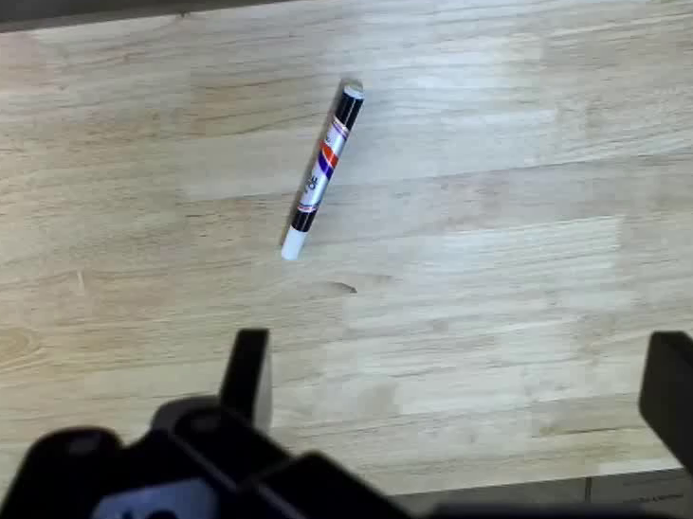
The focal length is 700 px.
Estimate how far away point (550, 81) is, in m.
0.494
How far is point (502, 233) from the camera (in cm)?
56.5
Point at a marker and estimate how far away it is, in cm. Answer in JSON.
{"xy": [350, 98], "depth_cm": 47.9}
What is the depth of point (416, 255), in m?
0.574
